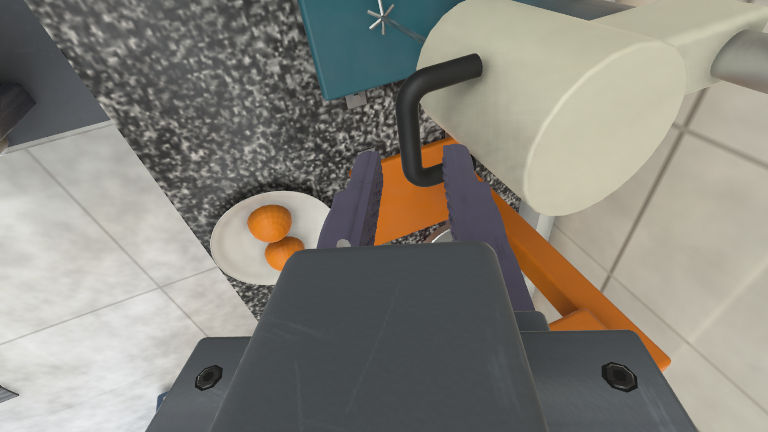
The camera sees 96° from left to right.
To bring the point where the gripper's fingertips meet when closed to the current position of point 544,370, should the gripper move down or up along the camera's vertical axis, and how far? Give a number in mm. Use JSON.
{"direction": "down", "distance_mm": 49}

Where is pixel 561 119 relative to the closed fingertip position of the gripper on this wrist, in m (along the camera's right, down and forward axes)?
(0.061, -0.016, -0.020)

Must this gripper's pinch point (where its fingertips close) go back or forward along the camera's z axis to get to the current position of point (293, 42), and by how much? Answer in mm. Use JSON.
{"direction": "forward", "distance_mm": 247}

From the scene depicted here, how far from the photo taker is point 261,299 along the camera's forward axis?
660mm

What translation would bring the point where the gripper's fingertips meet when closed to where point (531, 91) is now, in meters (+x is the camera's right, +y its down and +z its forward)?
(0.051, -0.030, -0.014)

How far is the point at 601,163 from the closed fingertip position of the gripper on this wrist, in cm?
9.7

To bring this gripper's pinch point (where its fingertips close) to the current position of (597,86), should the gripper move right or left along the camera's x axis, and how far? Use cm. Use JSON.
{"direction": "right", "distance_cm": 7.4}

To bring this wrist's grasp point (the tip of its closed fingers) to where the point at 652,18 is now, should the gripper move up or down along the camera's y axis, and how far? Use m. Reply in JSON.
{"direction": "up", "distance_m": 0.097}

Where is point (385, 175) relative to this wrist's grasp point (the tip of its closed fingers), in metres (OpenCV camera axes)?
(-0.011, -0.041, 0.398)

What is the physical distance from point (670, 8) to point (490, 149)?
168 mm

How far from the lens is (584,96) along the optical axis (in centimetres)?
14.3

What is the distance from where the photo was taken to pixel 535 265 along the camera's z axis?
45.9 cm

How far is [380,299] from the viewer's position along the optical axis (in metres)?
0.043

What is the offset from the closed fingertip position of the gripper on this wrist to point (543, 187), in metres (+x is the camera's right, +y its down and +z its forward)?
(0.065, 0.011, 0.004)

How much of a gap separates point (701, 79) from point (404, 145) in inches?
7.76

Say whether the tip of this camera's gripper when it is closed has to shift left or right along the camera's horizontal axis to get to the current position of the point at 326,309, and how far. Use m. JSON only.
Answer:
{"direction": "left", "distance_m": 0.020}

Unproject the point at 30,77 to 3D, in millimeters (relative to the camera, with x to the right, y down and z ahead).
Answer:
(-846, -331, 834)

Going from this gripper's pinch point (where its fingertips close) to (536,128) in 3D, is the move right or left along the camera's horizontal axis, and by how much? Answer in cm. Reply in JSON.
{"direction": "right", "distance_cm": 5.2}

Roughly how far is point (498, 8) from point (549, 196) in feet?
0.364

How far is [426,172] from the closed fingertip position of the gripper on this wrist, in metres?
0.042
